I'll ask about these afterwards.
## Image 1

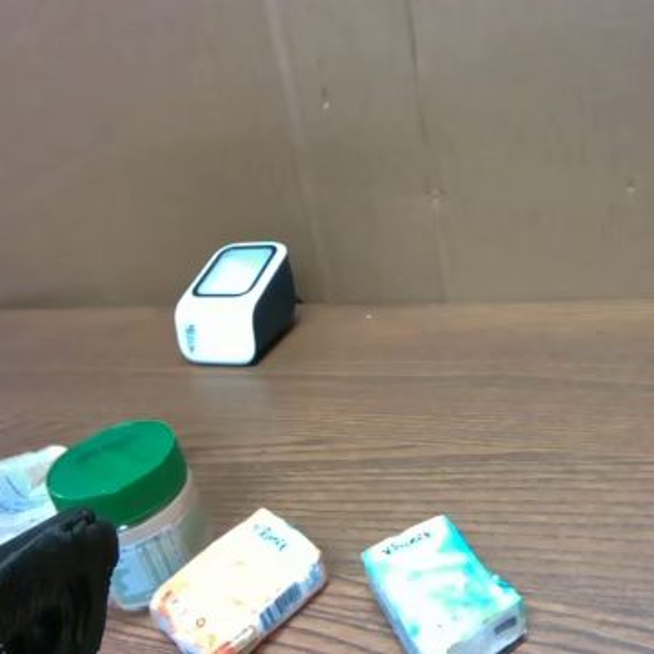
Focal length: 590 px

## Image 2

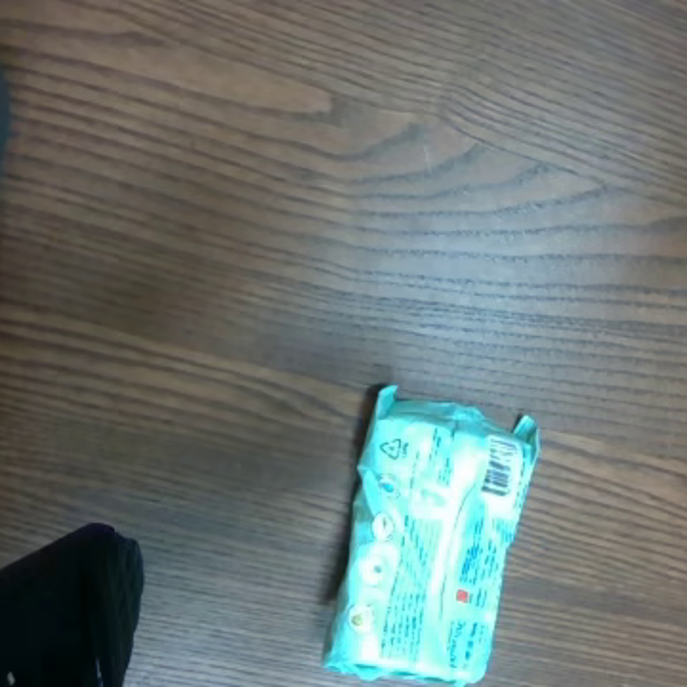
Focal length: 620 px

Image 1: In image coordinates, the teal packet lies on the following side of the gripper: right.
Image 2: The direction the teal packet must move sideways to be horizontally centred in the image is left.
